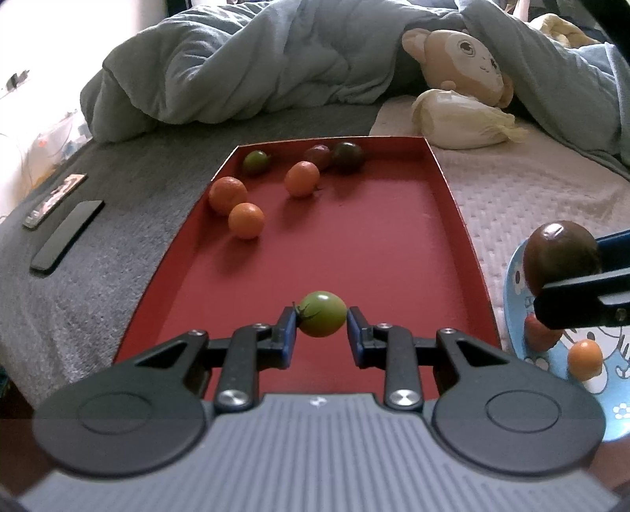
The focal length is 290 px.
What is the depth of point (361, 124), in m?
0.444
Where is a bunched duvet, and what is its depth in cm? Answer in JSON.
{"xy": [256, 67], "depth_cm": 40.2}
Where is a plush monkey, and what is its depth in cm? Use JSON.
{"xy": [464, 59], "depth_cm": 37.6}
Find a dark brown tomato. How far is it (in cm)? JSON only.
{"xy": [561, 258], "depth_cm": 8.3}
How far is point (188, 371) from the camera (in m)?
0.070
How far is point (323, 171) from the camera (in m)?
0.340
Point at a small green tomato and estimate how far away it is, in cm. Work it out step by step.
Position in the image: (323, 313)
Edge pixels: (321, 291), (321, 337)
Apparent size = 337 - 291 = 46 px
True size ≈ 2.5 cm
Depth = focal length × true size / apparent size = 290 × 2.5 / 46 = 15.8 cm
